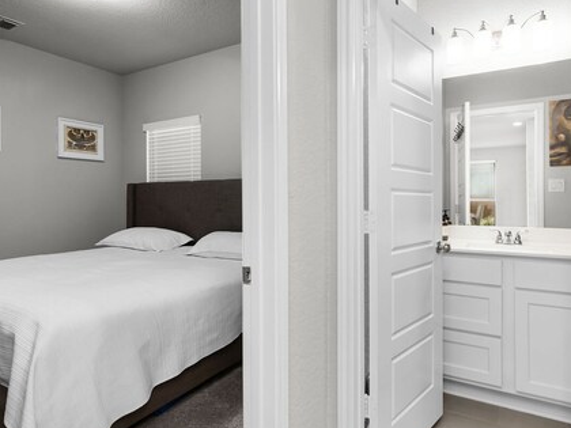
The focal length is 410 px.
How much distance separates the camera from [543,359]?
2.24 metres

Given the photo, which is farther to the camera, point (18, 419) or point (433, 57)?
point (433, 57)

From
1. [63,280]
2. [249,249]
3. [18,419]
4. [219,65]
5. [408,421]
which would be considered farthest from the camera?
[219,65]

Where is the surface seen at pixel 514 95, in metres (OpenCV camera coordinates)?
(1.53, -0.79, 2.74)

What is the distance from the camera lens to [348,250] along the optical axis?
1550 millimetres

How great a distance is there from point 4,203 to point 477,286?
3993 millimetres

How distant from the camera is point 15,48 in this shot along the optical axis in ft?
12.5

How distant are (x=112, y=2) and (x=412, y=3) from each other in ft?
7.28

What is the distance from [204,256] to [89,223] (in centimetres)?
186

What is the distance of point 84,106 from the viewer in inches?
174

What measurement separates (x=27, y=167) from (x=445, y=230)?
3.80 metres

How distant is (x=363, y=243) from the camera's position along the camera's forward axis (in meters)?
1.60

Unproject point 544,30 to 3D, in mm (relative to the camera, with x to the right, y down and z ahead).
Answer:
(1628, -1156, 2587)

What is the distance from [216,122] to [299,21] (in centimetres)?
284

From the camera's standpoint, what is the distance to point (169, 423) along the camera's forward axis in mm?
2228

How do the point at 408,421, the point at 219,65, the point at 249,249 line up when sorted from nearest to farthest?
the point at 249,249 → the point at 408,421 → the point at 219,65

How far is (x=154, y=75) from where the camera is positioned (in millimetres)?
4565

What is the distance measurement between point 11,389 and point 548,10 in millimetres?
3509

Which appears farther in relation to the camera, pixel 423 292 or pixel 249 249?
pixel 423 292

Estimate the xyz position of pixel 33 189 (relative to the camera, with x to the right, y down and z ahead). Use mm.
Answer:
(-2459, -241, 3985)

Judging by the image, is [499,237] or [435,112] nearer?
[435,112]

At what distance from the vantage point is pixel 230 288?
104 inches

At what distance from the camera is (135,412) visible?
6.73ft
